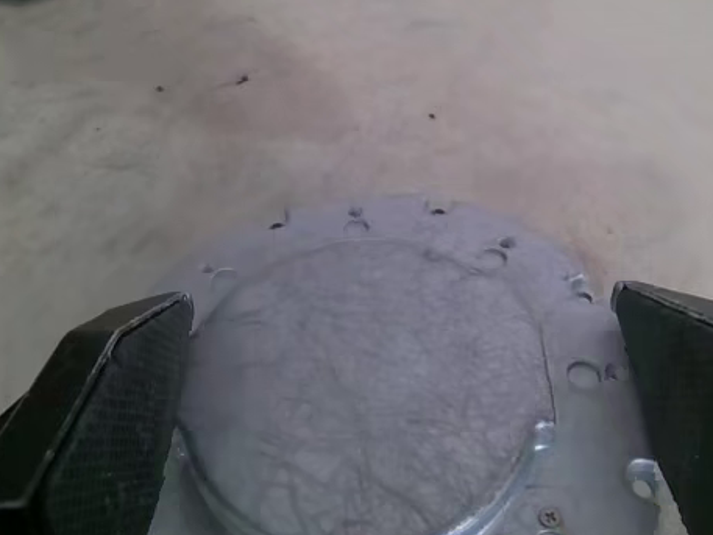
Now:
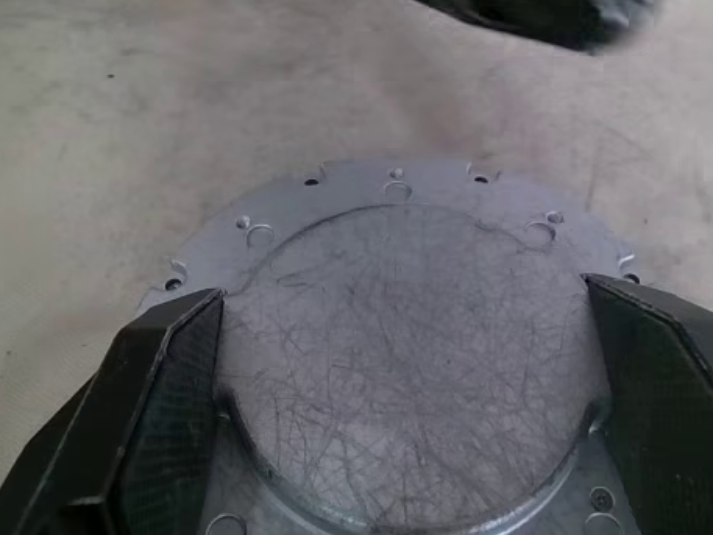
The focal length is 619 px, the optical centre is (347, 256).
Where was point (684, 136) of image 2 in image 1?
[590, 152]
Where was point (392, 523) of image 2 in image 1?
moved
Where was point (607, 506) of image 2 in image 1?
moved
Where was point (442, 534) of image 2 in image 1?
moved
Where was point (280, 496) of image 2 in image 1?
moved
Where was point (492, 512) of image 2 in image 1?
moved
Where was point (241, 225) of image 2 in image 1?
moved
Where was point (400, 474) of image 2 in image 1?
moved
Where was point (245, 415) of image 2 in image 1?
moved
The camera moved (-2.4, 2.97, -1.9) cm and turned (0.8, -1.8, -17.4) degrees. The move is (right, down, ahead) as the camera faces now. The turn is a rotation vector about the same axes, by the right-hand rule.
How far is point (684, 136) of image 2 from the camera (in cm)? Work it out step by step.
Match in image 1: (590, 152)
Lens distortion: small
Without the rotation = (590, 152) rotated by (-0.8, 1.8, 17.4) degrees = (631, 241)
Disparity in y = 241 - 136 = 105 px
Pixels from centre = 241 - 256 = -15 px
Depth = (focal length * move down - pixels from centre * move ahead) / disparity = (619 * 2.97 - (-15) * (-1.9)) / 105 = (1838.43 - 28.5) / 105 = 1809.93 / 105 = 17.2 cm
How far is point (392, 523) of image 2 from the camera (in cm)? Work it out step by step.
Match in image 1: it moved, so can't triangulate
Depth by eye ≈ 7.9 cm
